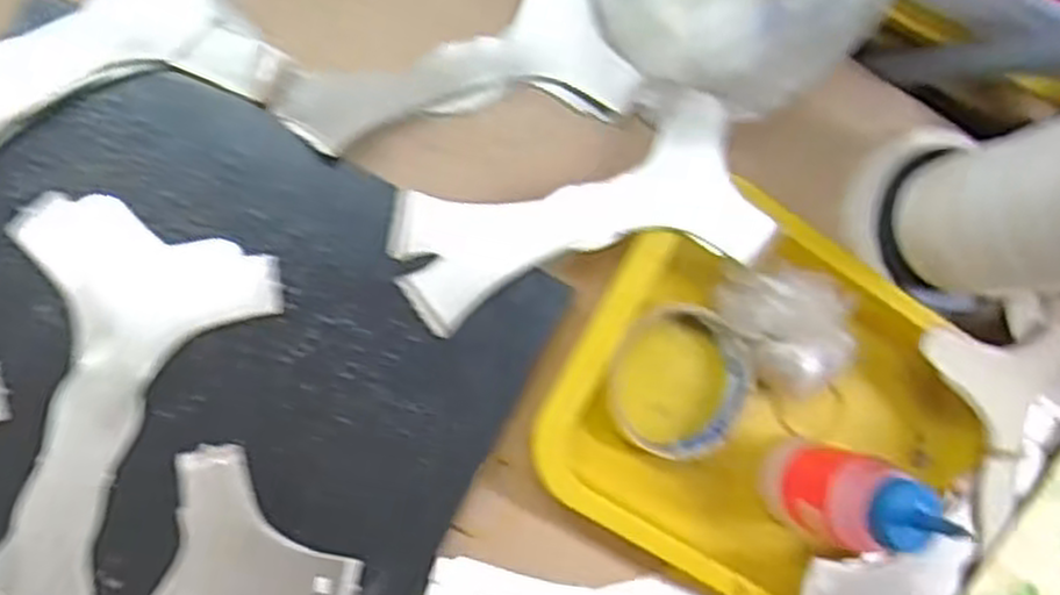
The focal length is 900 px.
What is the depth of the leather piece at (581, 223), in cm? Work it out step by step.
Opposite edges: (400, 289), (730, 174)
Real size ≈ 18.1 cm
Size in pixels = sqrt((730 - 400)^2 + (289 - 174)^2) = 349 px
Depth = focal length * real size / size in pixels = 900 * 18.1 / 349 = 46.7 cm
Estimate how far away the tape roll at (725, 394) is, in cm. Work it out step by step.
Opposite edges: (679, 304), (679, 460)
Real size ≈ 8.6 cm
Size in pixels = 460 - 304 = 156 px
Depth = focal length * real size / size in pixels = 900 * 8.6 / 156 = 49.6 cm
